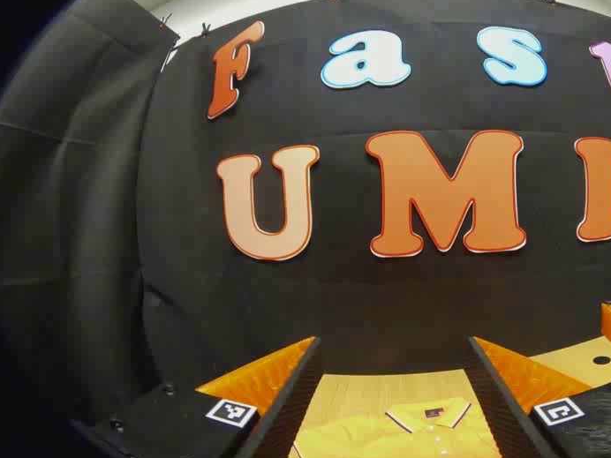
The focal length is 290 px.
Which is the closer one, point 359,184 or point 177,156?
point 359,184

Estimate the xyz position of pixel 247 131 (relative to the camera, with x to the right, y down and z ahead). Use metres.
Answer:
(-0.180, -0.305, 0.753)

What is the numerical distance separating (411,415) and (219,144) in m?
0.923

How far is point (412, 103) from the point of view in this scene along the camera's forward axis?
24.19 inches

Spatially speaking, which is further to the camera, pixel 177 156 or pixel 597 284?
pixel 177 156

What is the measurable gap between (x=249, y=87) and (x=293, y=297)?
0.695 m

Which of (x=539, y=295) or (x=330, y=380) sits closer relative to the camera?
(x=539, y=295)

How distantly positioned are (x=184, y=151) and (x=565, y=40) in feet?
4.236

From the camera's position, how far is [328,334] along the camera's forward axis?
715mm

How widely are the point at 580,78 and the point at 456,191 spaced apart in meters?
0.607

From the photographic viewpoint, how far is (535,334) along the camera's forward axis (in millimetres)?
530

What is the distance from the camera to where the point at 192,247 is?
2.610 ft

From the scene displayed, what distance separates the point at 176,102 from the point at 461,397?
129.3 centimetres

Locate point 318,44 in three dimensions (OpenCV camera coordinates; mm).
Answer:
(-12, -627, 693)

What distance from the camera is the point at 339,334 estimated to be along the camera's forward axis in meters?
0.705

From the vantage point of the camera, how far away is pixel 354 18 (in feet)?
2.167

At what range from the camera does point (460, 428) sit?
0.358 metres

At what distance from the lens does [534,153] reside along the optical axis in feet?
1.661

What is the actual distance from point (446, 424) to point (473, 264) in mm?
435

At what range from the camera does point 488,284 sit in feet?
1.877

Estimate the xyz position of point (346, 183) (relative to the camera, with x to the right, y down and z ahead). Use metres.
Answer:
(0.096, -0.126, 0.670)
